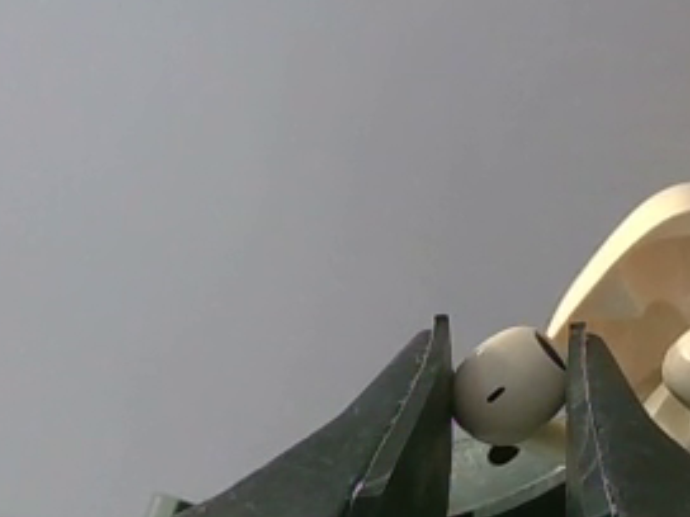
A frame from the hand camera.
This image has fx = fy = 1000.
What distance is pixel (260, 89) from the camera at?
68.8 centimeters

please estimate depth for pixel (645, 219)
13.9 centimeters

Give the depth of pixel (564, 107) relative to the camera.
68.3 centimeters

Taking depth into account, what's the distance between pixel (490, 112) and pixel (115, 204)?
26.0 centimeters

